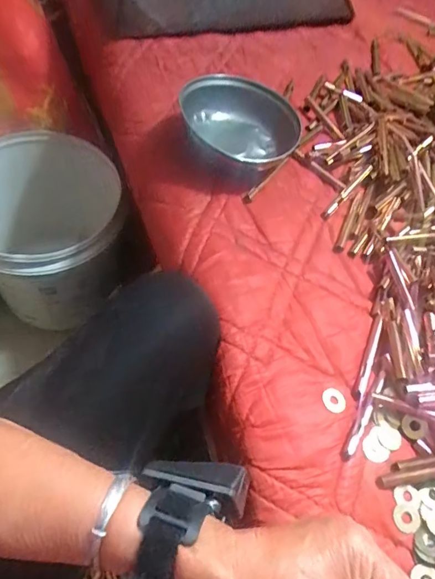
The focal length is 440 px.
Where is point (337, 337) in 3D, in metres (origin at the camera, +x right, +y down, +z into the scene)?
(0.115, 0.046, 0.420)

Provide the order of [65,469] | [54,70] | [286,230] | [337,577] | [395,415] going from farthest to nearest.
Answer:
[54,70], [286,230], [395,415], [65,469], [337,577]

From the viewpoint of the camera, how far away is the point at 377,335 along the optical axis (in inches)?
16.81

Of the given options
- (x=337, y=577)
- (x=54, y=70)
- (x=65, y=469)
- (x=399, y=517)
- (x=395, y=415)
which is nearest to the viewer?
(x=337, y=577)

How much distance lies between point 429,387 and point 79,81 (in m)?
0.707

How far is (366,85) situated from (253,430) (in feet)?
1.692

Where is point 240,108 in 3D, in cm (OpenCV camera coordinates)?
(2.8, -22.3, 53.8)

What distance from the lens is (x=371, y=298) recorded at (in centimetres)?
44.9

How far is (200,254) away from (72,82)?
488 mm

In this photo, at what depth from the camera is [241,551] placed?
240mm

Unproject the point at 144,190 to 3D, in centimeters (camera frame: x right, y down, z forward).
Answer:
(-8.5, -11.5, 50.8)

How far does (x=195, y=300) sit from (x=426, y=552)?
0.856 feet

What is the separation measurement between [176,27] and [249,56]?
4.71 inches

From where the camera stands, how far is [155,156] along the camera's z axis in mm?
503

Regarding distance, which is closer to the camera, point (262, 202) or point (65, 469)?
point (65, 469)

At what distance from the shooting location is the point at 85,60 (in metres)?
0.648

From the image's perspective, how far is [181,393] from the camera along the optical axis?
1.214 feet

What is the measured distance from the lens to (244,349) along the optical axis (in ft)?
1.305

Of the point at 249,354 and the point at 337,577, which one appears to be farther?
the point at 249,354

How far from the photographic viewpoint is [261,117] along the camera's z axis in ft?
1.804

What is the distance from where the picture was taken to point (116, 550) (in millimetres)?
247

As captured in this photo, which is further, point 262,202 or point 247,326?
point 262,202

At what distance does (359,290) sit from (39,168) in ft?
2.050
